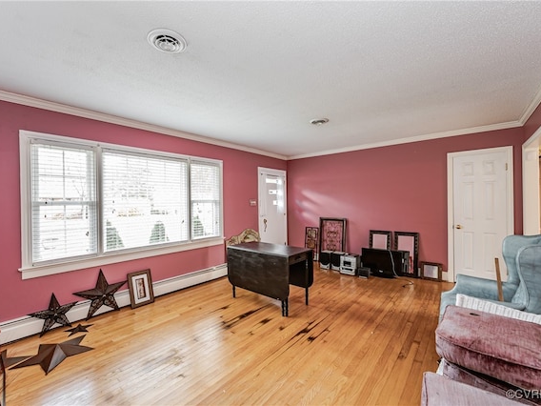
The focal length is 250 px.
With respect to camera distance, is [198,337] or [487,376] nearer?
[487,376]

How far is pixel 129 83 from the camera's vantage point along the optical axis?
224cm

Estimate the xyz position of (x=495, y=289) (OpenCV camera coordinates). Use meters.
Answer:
(1.86, 0.72, 2.18)

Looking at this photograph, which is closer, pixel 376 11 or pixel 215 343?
pixel 376 11

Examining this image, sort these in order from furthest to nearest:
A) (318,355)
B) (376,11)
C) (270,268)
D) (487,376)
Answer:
(270,268) → (318,355) → (376,11) → (487,376)

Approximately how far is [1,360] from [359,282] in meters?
4.19

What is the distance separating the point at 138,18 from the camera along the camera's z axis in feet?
4.76

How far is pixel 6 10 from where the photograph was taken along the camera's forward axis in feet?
4.42

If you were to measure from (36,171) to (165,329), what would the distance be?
212cm

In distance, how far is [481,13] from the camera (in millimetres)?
1522

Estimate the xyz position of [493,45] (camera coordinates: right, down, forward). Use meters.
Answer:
(1.55, -1.10, 1.84)

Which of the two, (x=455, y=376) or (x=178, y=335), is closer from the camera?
(x=455, y=376)

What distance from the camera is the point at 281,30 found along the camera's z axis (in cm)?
160

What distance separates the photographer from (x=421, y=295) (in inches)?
142

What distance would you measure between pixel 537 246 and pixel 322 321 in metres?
1.91

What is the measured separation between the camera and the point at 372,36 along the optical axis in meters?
1.69

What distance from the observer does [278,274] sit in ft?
9.72

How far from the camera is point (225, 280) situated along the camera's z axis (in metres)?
4.28

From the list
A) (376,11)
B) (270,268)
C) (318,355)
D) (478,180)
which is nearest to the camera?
(376,11)

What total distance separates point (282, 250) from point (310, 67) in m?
2.04

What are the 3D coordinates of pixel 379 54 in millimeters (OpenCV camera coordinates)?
(798, -1092, 1907)

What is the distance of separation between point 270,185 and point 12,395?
15.2 feet

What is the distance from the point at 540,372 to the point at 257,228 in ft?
14.4
